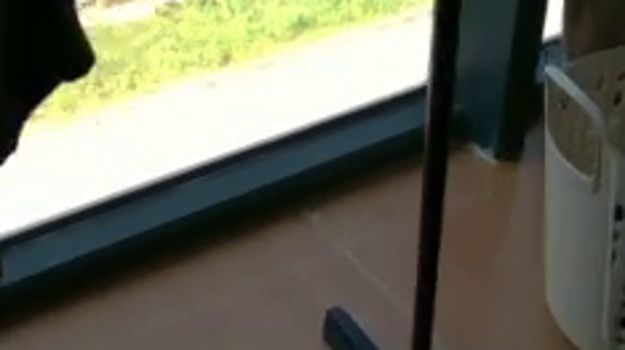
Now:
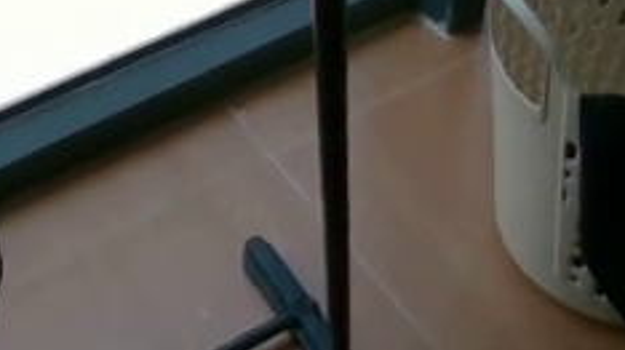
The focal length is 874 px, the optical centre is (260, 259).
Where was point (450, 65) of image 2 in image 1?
[497, 183]
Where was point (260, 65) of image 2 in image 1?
[331, 176]
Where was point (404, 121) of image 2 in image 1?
[459, 225]
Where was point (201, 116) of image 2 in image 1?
[279, 216]
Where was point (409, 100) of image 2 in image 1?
[462, 208]
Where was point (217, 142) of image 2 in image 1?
[295, 237]
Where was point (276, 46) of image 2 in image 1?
[346, 160]
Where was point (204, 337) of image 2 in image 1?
out of view
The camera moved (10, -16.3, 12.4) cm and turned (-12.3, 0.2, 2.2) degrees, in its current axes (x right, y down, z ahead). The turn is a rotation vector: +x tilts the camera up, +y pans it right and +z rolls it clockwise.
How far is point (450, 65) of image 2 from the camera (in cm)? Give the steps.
Match in image 1: (497, 183)
Lens distortion: small
With the camera's turn undone = (497, 183) rotated by (12.3, -0.2, -2.2) degrees = (497, -22)
Shift in y = -22 - 65 = -87 px
Pixels from centre = -22 - 259 = -281 px
Depth = (focal length * move down - pixels from centre * move ahead) / shift = (874 * (-16.3) - (-281) * 12.4) / (-87) = (-14246.2 - (-3484.4)) / (-87) = -10761.8 / (-87) = 123.7 cm
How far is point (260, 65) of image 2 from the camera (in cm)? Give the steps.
Match in image 1: (331, 176)
Lens distortion: small
With the camera's turn undone = (331, 176) rotated by (12.3, -0.2, -2.2) degrees = (324, -23)
Shift in y = -23 - 65 = -88 px
Pixels from centre = -23 - 259 = -282 px
Depth = (focal length * move down - pixels from centre * move ahead) / shift = (874 * (-16.3) - (-282) * 12.4) / (-88) = (-14246.2 - (-3496.8)) / (-88) = -10749.4 / (-88) = 122.2 cm
